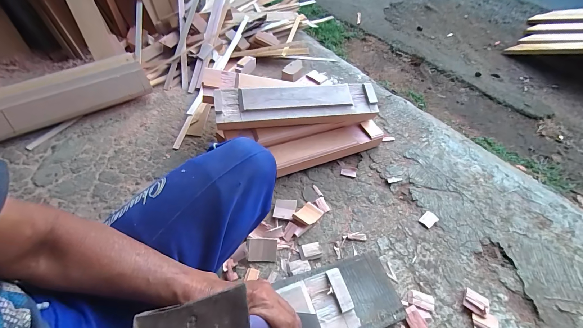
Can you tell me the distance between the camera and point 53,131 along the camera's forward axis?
884 mm

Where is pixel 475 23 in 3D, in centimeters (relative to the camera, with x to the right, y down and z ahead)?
(138.5, -105.7, 204.6)

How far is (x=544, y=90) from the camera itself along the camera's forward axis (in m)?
1.49

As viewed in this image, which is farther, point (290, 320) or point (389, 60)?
point (389, 60)

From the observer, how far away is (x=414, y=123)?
1.02 meters

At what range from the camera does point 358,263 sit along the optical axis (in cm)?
61.8

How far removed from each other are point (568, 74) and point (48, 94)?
8.204ft

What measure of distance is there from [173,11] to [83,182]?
0.81 metres

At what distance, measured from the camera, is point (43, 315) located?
300mm

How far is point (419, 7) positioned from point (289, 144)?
204.0 centimetres

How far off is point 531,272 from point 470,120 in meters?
0.74

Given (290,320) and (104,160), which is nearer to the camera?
(290,320)

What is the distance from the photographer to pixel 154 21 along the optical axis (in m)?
1.16

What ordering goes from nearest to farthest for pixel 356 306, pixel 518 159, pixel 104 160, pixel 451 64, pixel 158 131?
pixel 356 306 < pixel 104 160 < pixel 158 131 < pixel 518 159 < pixel 451 64

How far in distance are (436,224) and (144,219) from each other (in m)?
0.72

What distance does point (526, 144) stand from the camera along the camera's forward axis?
1.13 m

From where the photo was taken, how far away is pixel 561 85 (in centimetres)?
154.0

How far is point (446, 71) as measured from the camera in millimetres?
1433

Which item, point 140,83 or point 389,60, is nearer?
point 140,83

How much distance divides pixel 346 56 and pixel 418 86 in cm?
40.3

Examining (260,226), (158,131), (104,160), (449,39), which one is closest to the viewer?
(260,226)

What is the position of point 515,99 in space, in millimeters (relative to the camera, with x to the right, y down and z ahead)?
(1066, -310, 1296)

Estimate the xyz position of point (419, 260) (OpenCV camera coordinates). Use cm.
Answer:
(32.8, 24.6, 69.4)
